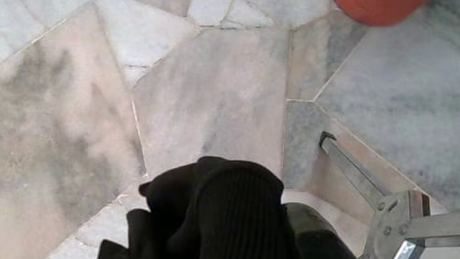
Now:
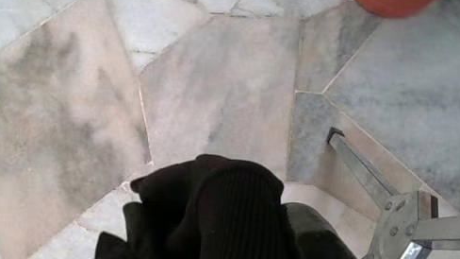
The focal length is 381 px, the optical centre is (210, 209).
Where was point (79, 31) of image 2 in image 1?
[72, 48]
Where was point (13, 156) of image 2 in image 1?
[9, 173]
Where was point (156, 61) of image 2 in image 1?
[149, 75]
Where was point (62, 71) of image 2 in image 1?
[56, 87]
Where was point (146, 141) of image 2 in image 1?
[141, 154]
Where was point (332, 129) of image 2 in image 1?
[323, 133]
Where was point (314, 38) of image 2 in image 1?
[303, 47]
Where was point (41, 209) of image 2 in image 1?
[38, 225]
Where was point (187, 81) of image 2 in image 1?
[179, 94]
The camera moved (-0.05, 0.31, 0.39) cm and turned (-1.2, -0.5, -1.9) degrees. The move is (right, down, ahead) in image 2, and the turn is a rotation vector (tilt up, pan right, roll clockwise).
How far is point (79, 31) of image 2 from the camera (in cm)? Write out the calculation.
Same point in image 1: (72, 48)
Lens distortion: small
Without the rotation = (72, 48) rotated by (1.2, 0.5, 1.9) degrees = (80, 35)
Disparity in y = 35 - 31 = 4 px, too small to triangulate
Estimated depth ≈ 65.0 cm
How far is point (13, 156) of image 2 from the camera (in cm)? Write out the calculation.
Same point in image 1: (9, 173)
Lens distortion: small
Without the rotation = (9, 173) rotated by (1.2, 0.5, 1.9) degrees = (14, 159)
Disparity in y = 159 - 156 = 3 px, too small to triangulate
Estimated depth ≈ 62.5 cm
